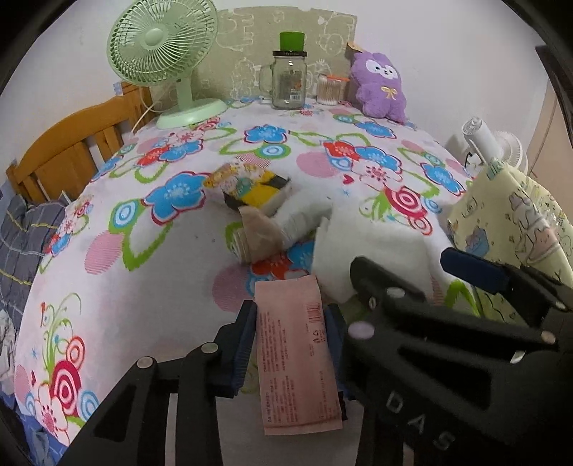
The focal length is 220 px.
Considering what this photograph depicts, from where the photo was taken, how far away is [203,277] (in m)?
0.16

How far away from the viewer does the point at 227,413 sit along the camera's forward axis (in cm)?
10.0

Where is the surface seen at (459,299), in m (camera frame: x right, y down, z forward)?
(0.148, 0.043, 0.146)

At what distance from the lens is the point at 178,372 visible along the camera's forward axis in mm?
64

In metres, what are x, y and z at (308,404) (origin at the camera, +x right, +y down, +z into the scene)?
(0.009, 0.071, 0.084)

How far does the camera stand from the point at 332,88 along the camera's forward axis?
1.383ft

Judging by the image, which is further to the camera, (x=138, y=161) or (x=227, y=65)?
(x=227, y=65)

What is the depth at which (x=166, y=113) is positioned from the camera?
38.7cm

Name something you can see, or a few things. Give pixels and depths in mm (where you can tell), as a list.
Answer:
- beige pouch [260, 237]: 155 mm
- wooden headboard [72, 151]
- cotton swab pot [330, 90]: 428 mm
- flowered tablecloth [143, 258]: 165 mm
- pink printed packet [297, 358]: 99 mm
- white roll [304, 219]: 171 mm

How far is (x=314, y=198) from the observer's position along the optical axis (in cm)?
18.1

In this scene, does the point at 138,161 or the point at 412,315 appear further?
the point at 138,161

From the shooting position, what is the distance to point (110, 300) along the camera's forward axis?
137 millimetres

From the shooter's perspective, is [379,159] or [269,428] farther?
[379,159]

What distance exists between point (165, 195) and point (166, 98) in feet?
1.56

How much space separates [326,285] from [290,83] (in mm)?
433

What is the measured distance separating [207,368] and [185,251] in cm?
12.6

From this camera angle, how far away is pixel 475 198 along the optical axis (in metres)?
0.14

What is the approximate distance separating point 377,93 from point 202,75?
0.45 metres
